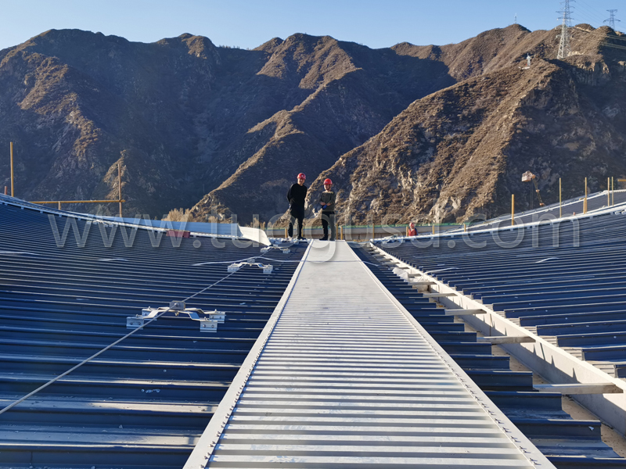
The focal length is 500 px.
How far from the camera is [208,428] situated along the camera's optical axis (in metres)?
2.76

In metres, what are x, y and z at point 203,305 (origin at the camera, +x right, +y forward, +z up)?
(-1.32, 6.12, -0.86)

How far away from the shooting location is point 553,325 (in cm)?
500

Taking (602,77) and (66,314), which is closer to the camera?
(66,314)

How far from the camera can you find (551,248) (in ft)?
36.4

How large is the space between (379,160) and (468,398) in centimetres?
5867

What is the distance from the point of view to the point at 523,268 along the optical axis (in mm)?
8977

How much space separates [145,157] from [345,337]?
7154 centimetres

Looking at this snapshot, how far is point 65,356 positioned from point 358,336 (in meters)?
2.49

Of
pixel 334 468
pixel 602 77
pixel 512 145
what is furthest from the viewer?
pixel 602 77

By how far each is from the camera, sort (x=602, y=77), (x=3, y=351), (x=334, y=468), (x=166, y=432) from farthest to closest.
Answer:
(x=602, y=77)
(x=3, y=351)
(x=166, y=432)
(x=334, y=468)

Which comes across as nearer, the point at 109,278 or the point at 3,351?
the point at 3,351

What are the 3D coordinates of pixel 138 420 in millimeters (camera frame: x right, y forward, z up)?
(-1053, 3051, -1124)

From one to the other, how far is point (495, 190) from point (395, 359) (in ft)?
158

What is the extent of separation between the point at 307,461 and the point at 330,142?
73.4m

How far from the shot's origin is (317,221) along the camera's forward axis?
5075cm

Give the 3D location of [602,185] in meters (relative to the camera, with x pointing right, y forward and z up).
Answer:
(29.32, 51.16, 4.96)

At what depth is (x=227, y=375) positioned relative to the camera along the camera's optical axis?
3859mm

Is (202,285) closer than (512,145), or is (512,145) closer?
(202,285)

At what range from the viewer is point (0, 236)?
10172 mm

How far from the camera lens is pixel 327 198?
1344 cm

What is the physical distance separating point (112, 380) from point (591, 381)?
3703mm

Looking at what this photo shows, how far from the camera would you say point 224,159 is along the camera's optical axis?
3002 inches
